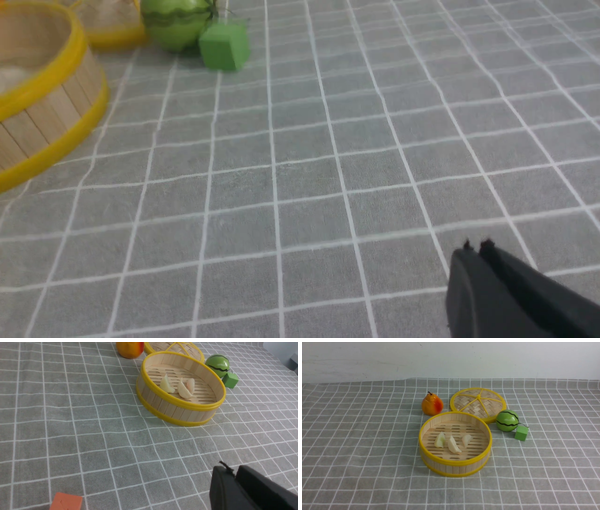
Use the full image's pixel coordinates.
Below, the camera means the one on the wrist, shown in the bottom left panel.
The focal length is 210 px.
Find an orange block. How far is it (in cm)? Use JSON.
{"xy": [66, 502], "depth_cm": 27.9}
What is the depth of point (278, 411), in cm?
69.5
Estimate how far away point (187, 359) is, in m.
0.595
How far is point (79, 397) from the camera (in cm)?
47.1
